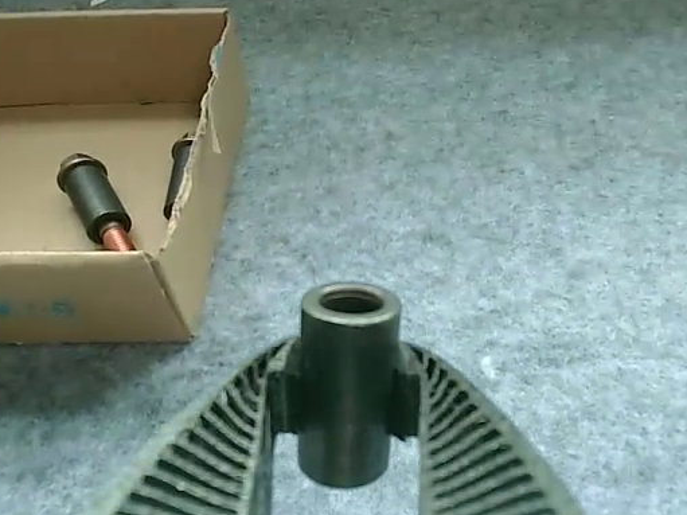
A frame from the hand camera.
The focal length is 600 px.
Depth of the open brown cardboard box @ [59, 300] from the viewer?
0.216 m.
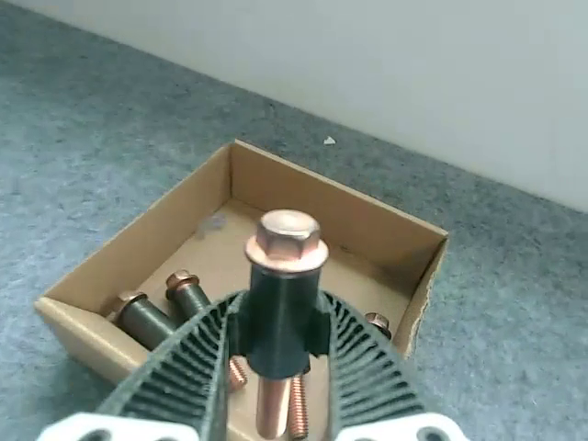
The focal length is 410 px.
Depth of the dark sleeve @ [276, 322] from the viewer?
0.110 m.
